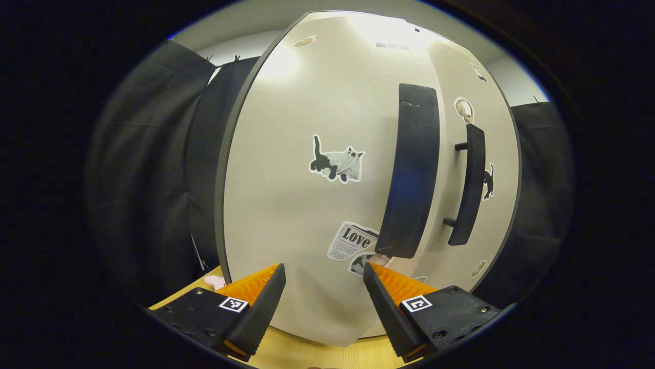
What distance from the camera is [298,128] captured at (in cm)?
16.5

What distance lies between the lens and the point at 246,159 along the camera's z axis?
0.563 ft

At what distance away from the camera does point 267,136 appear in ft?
0.552

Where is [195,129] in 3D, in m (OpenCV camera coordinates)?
(-0.694, -0.349, 0.603)

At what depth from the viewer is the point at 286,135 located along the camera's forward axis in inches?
6.57

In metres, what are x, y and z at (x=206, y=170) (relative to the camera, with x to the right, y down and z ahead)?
(-0.600, -0.098, 0.655)

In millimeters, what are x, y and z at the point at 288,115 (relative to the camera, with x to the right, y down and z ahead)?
(-44, -93, 165)

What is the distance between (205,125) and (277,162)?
811 mm

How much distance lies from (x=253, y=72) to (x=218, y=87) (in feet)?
2.822

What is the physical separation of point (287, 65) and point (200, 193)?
80.4 centimetres

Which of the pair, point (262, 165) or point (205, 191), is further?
point (205, 191)

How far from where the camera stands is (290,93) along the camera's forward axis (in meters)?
0.163

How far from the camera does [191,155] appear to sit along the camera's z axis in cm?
61.1

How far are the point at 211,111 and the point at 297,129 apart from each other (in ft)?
2.756

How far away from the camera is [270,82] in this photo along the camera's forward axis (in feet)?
0.533

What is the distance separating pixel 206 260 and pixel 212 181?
1.780ft

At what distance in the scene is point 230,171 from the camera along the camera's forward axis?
174mm

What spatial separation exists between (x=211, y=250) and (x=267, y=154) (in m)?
0.911

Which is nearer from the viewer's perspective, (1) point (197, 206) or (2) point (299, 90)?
(2) point (299, 90)

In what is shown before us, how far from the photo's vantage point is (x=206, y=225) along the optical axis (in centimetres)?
67.8
